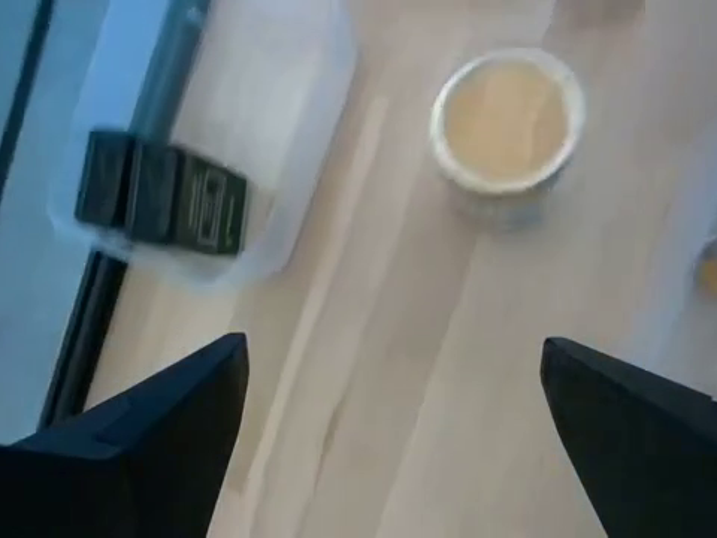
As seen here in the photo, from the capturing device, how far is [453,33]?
0.31 metres

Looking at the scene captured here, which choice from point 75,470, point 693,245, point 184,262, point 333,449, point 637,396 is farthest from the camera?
point 184,262

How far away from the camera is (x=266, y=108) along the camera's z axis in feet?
1.11

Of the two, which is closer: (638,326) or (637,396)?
(637,396)

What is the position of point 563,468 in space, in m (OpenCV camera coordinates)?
(0.118, 0.115, 0.281)

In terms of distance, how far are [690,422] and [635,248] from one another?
241 millimetres

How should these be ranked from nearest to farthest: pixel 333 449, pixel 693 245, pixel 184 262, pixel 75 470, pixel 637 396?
1. pixel 75 470
2. pixel 637 396
3. pixel 693 245
4. pixel 333 449
5. pixel 184 262

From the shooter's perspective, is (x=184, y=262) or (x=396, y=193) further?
(x=184, y=262)

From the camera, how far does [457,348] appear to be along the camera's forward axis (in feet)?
0.98

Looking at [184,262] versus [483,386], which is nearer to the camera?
[483,386]

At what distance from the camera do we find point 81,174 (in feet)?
0.89

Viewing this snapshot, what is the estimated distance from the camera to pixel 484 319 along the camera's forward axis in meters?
0.30

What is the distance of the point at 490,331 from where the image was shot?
0.969 feet

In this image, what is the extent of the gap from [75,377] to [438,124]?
0.32 metres

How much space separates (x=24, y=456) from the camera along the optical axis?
4.2 centimetres

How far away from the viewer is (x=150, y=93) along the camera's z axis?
33.5 cm

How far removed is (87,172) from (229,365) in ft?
0.76

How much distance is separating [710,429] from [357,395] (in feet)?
0.85

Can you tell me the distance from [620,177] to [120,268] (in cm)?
34.0

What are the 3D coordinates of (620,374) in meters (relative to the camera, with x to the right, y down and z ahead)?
(0.045, 0.018, 0.084)

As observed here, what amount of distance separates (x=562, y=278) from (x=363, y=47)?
196 mm

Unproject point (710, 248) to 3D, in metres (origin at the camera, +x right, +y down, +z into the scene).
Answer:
(0.190, -0.011, 0.267)

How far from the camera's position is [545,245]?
291 millimetres
